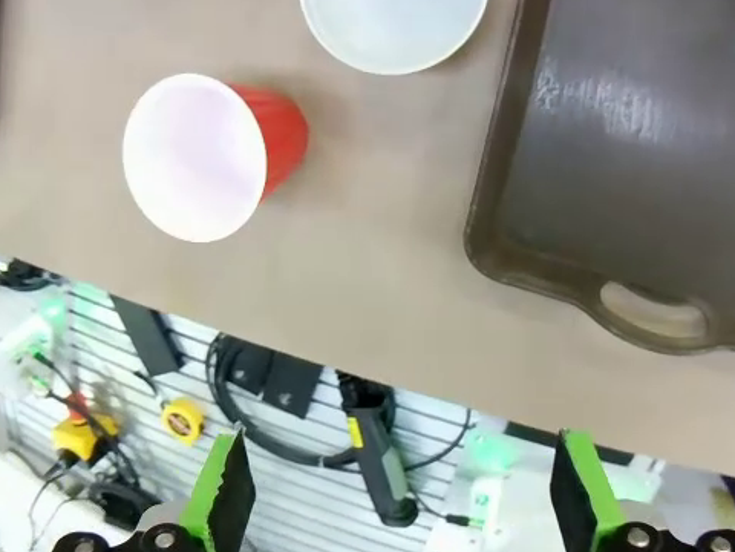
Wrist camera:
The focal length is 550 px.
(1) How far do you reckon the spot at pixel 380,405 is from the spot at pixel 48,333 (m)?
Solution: Roughly 0.514 meters in a straight line.
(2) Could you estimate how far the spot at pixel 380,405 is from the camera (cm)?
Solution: Depth: 58.6 centimeters.
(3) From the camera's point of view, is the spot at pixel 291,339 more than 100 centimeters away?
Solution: No.
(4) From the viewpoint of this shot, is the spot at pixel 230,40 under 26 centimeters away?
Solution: No.
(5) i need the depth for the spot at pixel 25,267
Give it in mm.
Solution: Depth: 694 millimeters.
